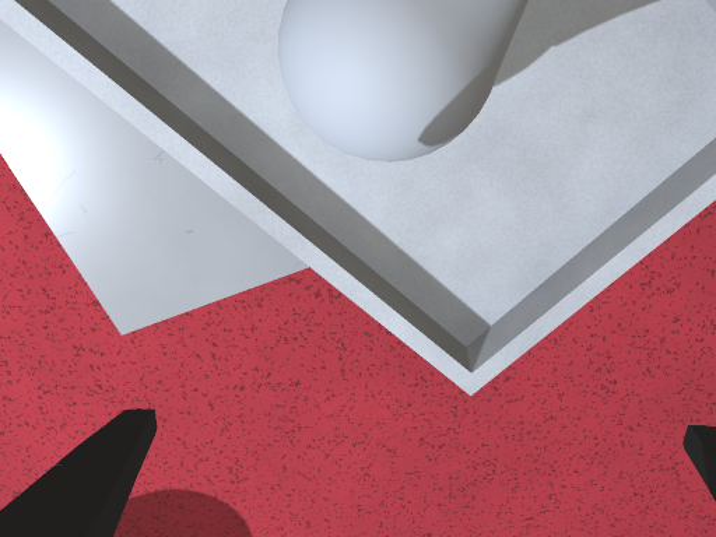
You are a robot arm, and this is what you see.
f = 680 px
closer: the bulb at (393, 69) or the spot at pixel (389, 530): The bulb at (393, 69)
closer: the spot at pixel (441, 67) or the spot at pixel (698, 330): The spot at pixel (441, 67)
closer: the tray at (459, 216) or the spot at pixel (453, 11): The spot at pixel (453, 11)
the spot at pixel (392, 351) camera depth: 0.25 m
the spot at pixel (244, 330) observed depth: 0.24 m
